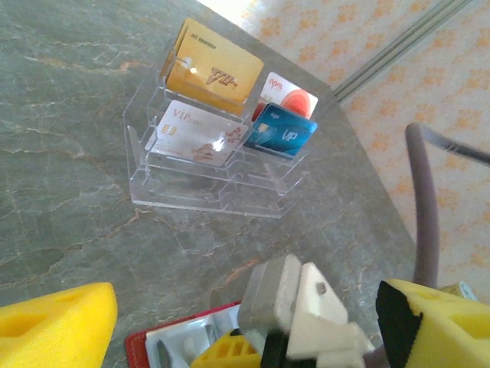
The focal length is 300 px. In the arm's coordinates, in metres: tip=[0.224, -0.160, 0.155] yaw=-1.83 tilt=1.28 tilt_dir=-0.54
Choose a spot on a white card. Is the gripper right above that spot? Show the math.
White card: at (197, 134)
Where the gripper would land: (83, 366)
Offset right in the picture ≈ 0.023 m
Offset up in the picture ≈ 0.180 m
Picture right, in the arm's axes = (cos(yaw), sin(yaw)) = (cos(-1.83), sin(-1.83)) = (-0.256, -0.967)
Picture up, in the arm's axes = (-sin(yaw), cos(yaw)) = (0.967, -0.256)
Move = offset right × picture right + offset up × picture up = 0.023 × (-0.256, -0.967) + 0.180 × (0.967, -0.256) = (0.168, -0.068) m
Goal = tip + move = (0.224, -0.160) + (0.168, -0.068) = (0.392, -0.228) m
Distance to move = √(0.168² + (-0.068)²) = 0.181 m
Lined up (within 0.02 m)? 0.181 ≥ 0.02, so no
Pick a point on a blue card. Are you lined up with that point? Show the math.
Blue card: at (281, 134)
Where the gripper would land: (83, 366)
Offset right in the picture ≈ 0.115 m
Offset up in the picture ≈ 0.232 m
Picture right, in the arm's axes = (cos(yaw), sin(yaw)) = (cos(-1.83), sin(-1.83)) = (-0.256, -0.967)
Picture up, in the arm's axes = (-sin(yaw), cos(yaw)) = (0.967, -0.256)
Move = offset right × picture right + offset up × picture up = 0.115 × (-0.256, -0.967) + 0.232 × (0.967, -0.256) = (0.195, -0.171) m
Goal = tip + move = (0.224, -0.160) + (0.195, -0.171) = (0.419, -0.331) m
Distance to move = √(0.195² + (-0.171)²) = 0.259 m
Lined up (within 0.02 m)? 0.259 ≥ 0.02, so no
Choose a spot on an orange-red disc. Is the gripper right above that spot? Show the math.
Orange-red disc: at (291, 96)
Where the gripper would land: (83, 366)
Offset right in the picture ≈ 0.104 m
Offset up in the picture ≈ 0.262 m
Picture right, in the arm's axes = (cos(yaw), sin(yaw)) = (cos(-1.83), sin(-1.83)) = (-0.256, -0.967)
Picture up, in the arm's axes = (-sin(yaw), cos(yaw)) = (0.967, -0.256)
Move = offset right × picture right + offset up × picture up = 0.104 × (-0.256, -0.967) + 0.262 × (0.967, -0.256) = (0.227, -0.168) m
Goal = tip + move = (0.224, -0.160) + (0.227, -0.168) = (0.451, -0.328) m
Distance to move = √(0.227² + (-0.168)²) = 0.282 m
Lined up (within 0.02 m)? 0.282 ≥ 0.02, so no
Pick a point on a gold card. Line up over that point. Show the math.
Gold card: at (217, 73)
Where the gripper would land: (83, 366)
Offset right in the picture ≈ 0.012 m
Offset up in the picture ≈ 0.220 m
Picture right, in the arm's axes = (cos(yaw), sin(yaw)) = (cos(-1.83), sin(-1.83)) = (-0.256, -0.967)
Picture up, in the arm's axes = (-sin(yaw), cos(yaw)) = (0.967, -0.256)
Move = offset right × picture right + offset up × picture up = 0.012 × (-0.256, -0.967) + 0.220 × (0.967, -0.256) = (0.210, -0.068) m
Goal = tip + move = (0.224, -0.160) + (0.210, -0.068) = (0.434, -0.228) m
Distance to move = √(0.210² + (-0.068)²) = 0.221 m
Lined up before the move (within 0.02 m)? 0.221 ≥ 0.02, so no
